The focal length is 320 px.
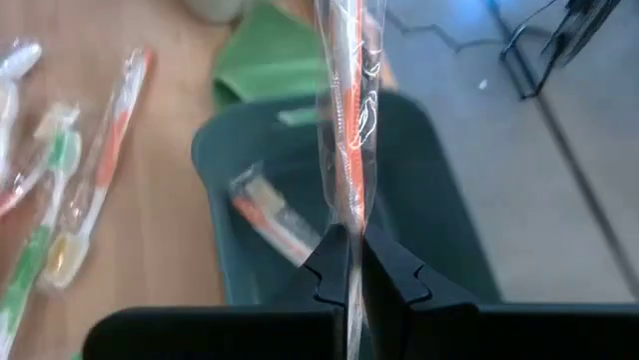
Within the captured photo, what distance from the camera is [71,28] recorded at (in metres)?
0.259

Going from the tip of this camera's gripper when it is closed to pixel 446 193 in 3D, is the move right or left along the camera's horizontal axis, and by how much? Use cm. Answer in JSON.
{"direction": "right", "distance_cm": 6.3}

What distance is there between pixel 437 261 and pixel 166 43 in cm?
27.5

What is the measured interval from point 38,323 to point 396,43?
1524 mm

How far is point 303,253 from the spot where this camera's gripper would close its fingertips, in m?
0.105

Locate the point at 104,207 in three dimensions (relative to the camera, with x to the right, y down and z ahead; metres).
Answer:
(-0.152, 0.019, 0.220)

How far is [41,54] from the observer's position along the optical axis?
246 millimetres

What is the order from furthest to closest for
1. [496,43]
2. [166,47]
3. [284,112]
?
[496,43] → [166,47] → [284,112]

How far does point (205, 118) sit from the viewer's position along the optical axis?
256mm

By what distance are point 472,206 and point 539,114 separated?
24.94 inches

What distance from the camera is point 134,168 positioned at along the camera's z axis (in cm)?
23.2

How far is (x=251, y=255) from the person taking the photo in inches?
8.77

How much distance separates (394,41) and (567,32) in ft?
2.178

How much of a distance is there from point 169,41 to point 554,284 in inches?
57.73

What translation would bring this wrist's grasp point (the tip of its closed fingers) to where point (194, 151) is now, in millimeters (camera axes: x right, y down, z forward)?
(-79, -33, 58)

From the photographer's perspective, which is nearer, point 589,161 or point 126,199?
point 126,199

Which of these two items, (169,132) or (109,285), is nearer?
(109,285)

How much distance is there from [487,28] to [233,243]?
1.835 metres

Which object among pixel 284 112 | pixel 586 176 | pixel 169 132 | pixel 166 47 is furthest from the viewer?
pixel 586 176

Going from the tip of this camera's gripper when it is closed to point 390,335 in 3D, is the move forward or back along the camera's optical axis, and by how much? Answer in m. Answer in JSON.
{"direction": "back", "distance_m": 0.044}

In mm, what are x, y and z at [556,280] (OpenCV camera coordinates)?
(881, 384, 1219)

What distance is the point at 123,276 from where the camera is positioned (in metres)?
0.208

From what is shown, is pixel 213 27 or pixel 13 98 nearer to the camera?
pixel 13 98

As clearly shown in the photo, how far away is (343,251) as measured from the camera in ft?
0.266

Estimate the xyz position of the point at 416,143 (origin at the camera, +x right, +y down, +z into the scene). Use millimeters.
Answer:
(60, -24, 212)

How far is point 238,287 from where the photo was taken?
0.657 ft

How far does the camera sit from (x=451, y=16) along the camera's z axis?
1590mm
